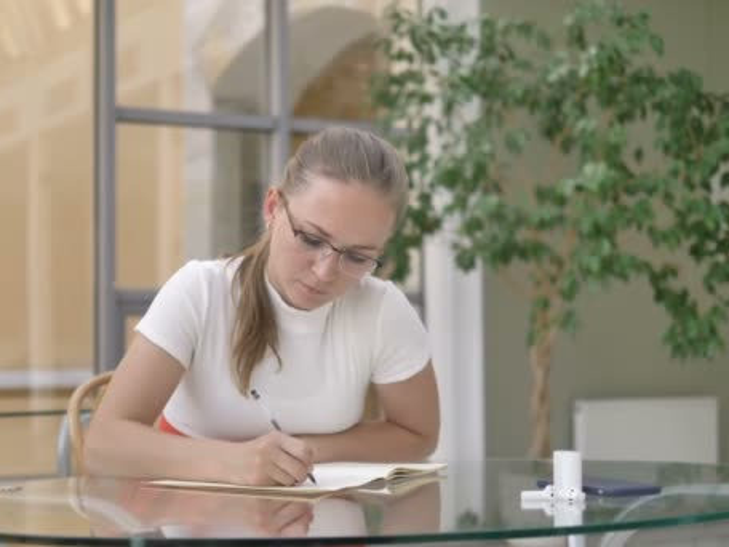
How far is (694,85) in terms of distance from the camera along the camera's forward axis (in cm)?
457

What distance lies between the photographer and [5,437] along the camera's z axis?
4.69 metres

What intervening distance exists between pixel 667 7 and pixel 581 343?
1621mm

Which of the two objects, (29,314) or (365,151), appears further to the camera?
(29,314)

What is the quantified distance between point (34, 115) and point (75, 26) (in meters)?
0.38

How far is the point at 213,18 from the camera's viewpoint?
496 centimetres

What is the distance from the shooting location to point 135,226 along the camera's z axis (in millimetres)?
4761

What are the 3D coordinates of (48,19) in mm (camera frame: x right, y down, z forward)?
(-1209, -970, 4745)

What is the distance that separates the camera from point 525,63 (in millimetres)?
4700

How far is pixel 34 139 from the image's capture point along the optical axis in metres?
4.78

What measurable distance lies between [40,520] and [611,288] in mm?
4390

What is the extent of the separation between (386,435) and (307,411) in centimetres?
14

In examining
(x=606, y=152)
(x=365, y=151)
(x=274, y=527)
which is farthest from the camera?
(x=606, y=152)

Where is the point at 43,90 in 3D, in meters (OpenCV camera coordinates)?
(-1.23, -0.70, 4.76)

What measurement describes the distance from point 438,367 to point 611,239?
46.4 inches

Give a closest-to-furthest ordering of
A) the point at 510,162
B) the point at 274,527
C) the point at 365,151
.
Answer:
1. the point at 274,527
2. the point at 365,151
3. the point at 510,162

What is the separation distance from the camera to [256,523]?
136 centimetres

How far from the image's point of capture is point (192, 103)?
4.89 m

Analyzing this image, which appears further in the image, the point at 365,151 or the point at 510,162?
the point at 510,162

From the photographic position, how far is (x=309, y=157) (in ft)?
6.23

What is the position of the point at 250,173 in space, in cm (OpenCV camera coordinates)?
(-46, -40, 498)

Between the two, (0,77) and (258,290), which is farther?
(0,77)

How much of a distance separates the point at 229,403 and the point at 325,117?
3.30 metres
